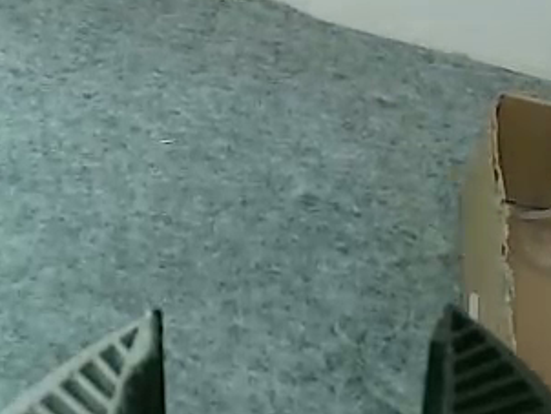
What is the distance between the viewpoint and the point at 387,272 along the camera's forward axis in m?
0.302

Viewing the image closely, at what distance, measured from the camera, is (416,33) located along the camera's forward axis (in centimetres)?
47.3

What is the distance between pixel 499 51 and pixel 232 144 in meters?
0.200

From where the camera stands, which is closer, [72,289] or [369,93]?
[72,289]

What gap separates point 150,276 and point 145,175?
2.14 inches

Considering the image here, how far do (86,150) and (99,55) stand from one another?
6.9 centimetres

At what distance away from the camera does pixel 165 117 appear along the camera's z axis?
1.144 feet

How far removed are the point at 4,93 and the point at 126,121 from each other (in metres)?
0.053

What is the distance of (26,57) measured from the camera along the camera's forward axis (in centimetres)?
36.5

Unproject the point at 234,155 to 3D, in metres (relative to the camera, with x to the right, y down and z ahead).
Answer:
(-0.017, -0.021, 0.338)

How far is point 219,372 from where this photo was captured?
25.1 cm

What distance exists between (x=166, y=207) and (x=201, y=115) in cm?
6.2

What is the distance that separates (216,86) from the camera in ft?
1.217

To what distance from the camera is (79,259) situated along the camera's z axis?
27.8 centimetres

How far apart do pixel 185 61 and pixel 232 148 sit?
65 mm

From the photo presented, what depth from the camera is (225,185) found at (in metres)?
0.323

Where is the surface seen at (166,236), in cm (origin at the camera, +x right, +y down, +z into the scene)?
(-3.9, 1.1, 29.4)

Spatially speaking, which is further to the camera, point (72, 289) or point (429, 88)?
point (429, 88)

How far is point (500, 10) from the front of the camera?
0.451m

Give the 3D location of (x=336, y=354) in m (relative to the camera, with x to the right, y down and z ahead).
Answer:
(0.020, 0.048, 0.266)
